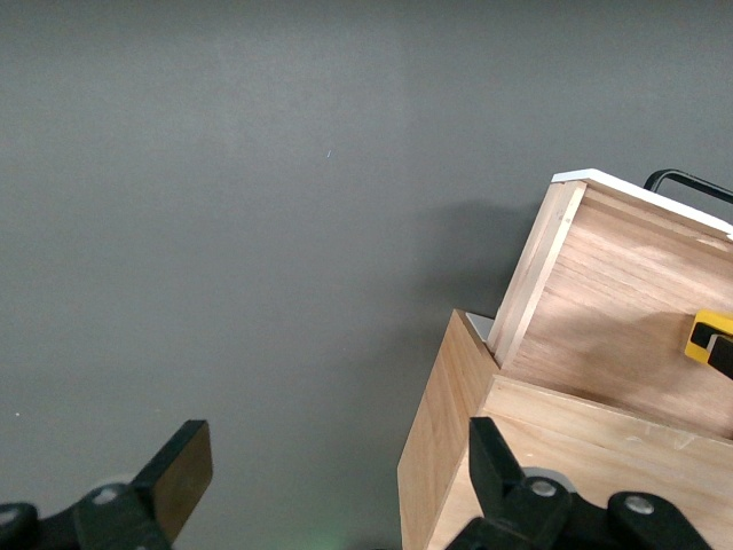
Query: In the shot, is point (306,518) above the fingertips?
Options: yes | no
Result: no
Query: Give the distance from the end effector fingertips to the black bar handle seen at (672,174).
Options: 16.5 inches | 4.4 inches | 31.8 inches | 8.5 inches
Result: 16.5 inches
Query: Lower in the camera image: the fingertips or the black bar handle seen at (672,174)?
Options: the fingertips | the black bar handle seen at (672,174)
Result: the fingertips
